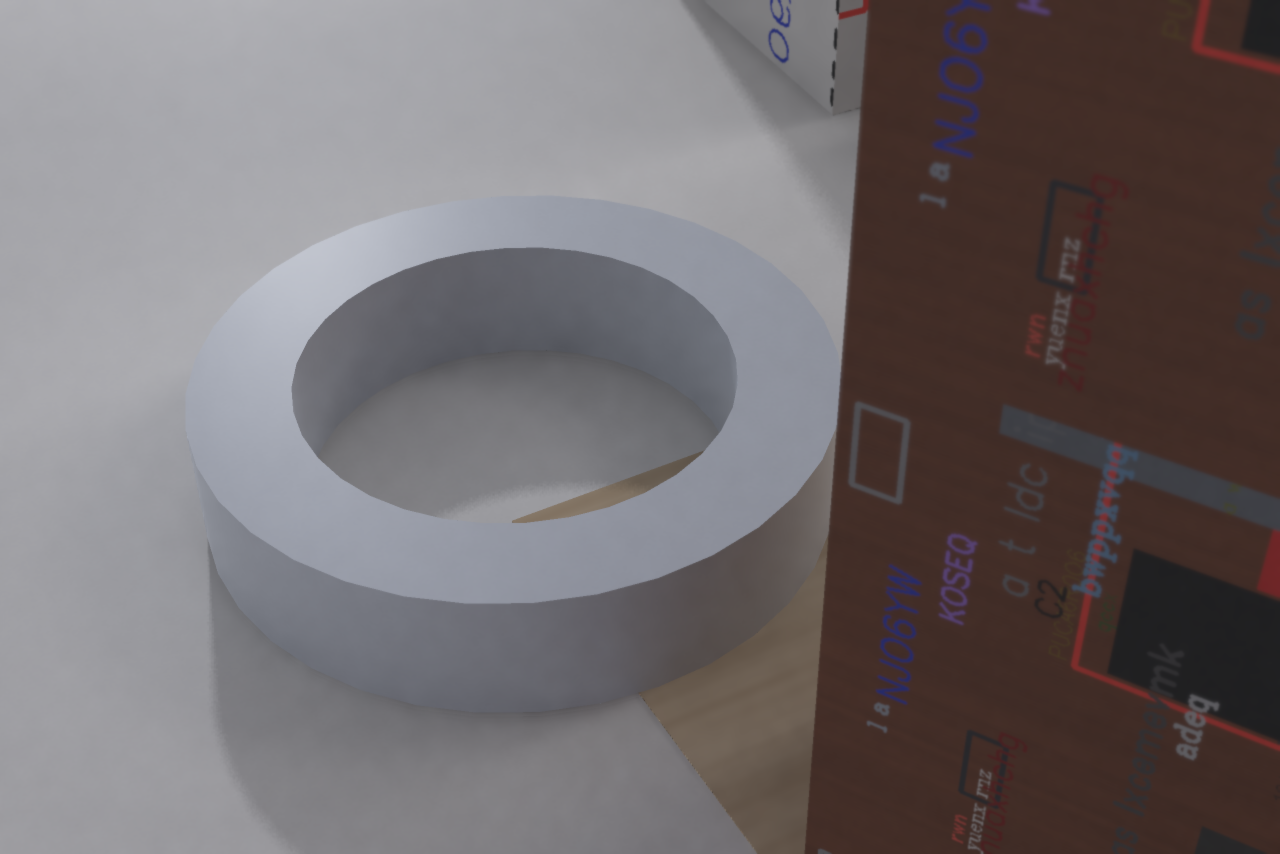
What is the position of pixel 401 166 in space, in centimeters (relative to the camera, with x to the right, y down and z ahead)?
(-5.3, -5.8, 42.8)

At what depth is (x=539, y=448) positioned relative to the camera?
1.159ft

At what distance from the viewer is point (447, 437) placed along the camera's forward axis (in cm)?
35.6

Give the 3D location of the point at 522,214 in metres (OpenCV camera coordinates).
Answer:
(-0.022, -0.040, 0.369)

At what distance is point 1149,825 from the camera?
22.5cm

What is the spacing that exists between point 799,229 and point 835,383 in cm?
8.7

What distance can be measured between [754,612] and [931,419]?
11.0 centimetres

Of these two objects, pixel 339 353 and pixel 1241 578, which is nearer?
pixel 1241 578

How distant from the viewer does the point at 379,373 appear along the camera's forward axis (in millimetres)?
364

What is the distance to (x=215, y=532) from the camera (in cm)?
31.7

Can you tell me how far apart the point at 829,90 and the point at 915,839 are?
0.23m

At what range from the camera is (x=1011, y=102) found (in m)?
0.18

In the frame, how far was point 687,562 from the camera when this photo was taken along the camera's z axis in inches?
11.60

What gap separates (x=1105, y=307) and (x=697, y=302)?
0.16 metres

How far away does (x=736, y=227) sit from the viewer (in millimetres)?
408

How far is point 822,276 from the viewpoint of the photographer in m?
0.39

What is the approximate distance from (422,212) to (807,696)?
125 mm

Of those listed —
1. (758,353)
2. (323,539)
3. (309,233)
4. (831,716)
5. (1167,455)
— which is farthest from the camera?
(309,233)

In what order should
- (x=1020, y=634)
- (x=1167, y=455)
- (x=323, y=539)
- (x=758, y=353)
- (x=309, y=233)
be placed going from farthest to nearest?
1. (x=309, y=233)
2. (x=758, y=353)
3. (x=323, y=539)
4. (x=1020, y=634)
5. (x=1167, y=455)

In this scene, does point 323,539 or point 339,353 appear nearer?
point 323,539

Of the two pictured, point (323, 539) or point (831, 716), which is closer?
point (831, 716)

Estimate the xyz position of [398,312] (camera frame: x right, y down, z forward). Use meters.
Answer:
(-0.045, -0.021, 0.359)
